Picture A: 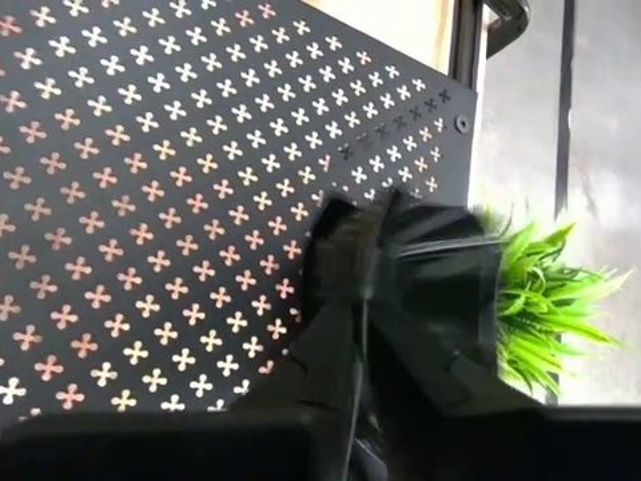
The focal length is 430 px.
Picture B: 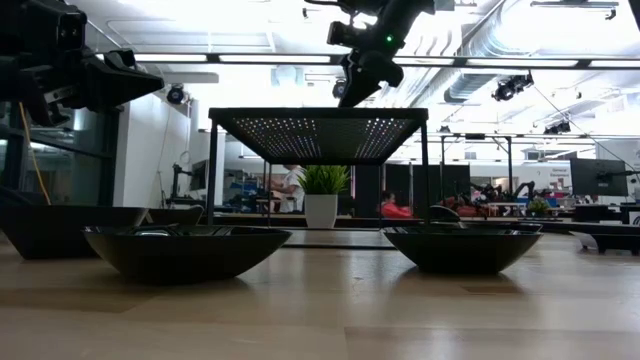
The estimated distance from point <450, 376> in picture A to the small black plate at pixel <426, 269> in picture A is 0.081 meters.
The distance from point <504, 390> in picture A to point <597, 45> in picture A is 2.637 meters.
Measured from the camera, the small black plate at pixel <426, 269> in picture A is 0.145 meters away.
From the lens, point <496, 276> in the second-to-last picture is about 0.146 meters away.
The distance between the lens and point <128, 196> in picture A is 0.149 meters.
